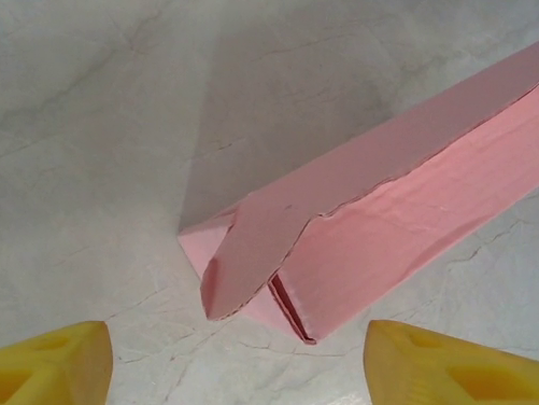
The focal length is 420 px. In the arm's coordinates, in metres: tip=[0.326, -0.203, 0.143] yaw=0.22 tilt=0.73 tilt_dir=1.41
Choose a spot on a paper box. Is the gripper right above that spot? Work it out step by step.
Paper box: pixel (324, 239)
Where the gripper would land: (157, 306)
Error right in the image ≈ 0.033 m
Error up in the image ≈ 0.025 m
Image right, in the arm's axes = (cos(yaw), sin(yaw)) = (cos(0.22), sin(0.22)) = (0.976, 0.218)
Image up, in the arm's axes = (-sin(yaw), cos(yaw)) = (-0.218, 0.976)
Move = error right * image right + error up * image up = 0.033 * (0.976, 0.218) + 0.025 * (-0.218, 0.976) = (0.027, 0.032) m
Goal = tip + move = (0.326, -0.203) + (0.027, 0.032) = (0.353, -0.171) m
Distance to move = sqrt(0.027^2 + 0.032^2) = 0.042 m
Lined up (within 0.02 m)? 0.042 >= 0.02, so no
